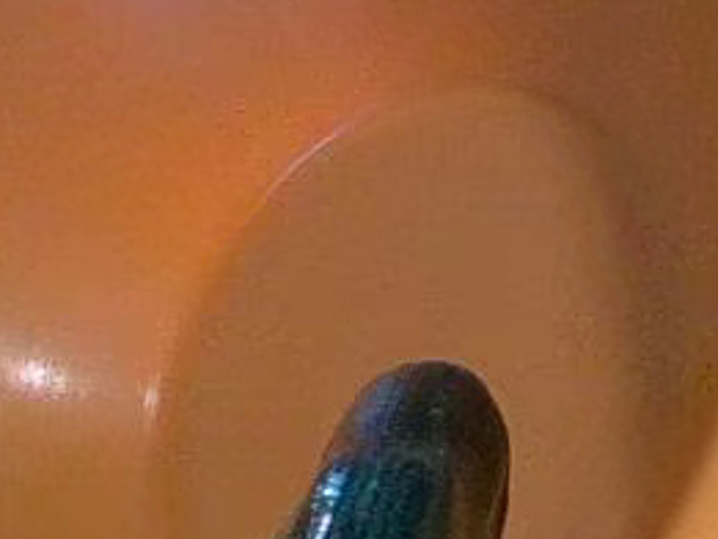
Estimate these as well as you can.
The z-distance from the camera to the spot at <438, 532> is 2.9 inches.
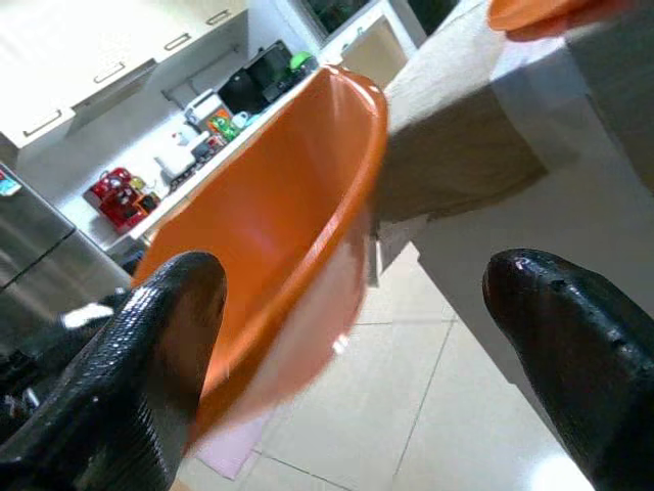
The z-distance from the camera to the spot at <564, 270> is 3.0 inches.
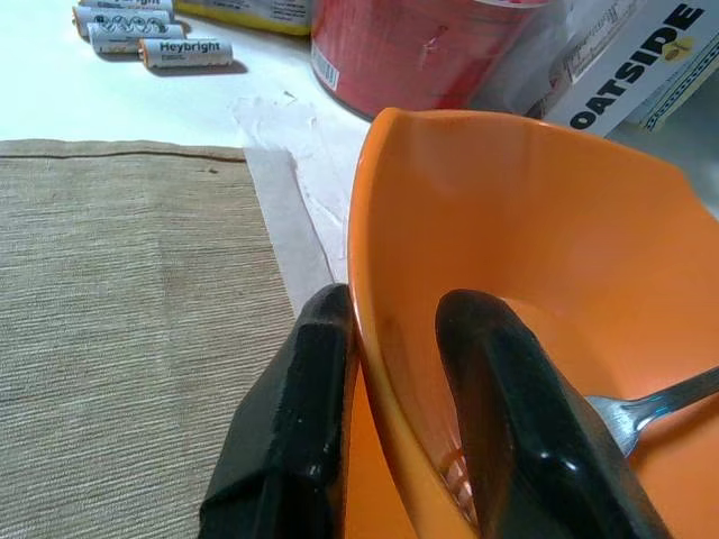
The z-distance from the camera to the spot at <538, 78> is 10.7 inches.
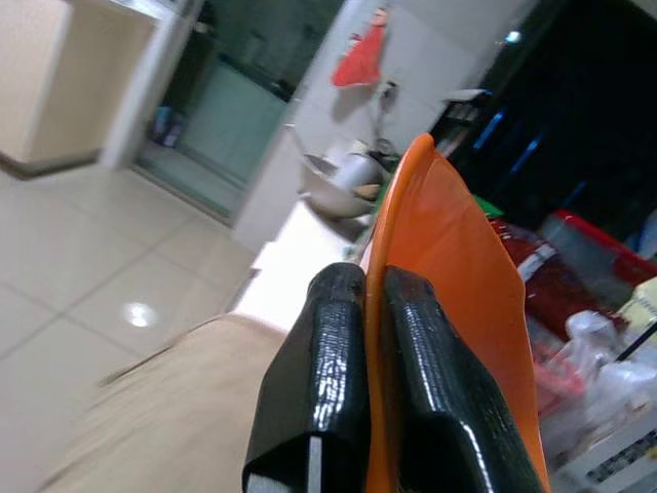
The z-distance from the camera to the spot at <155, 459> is 8.3 inches.
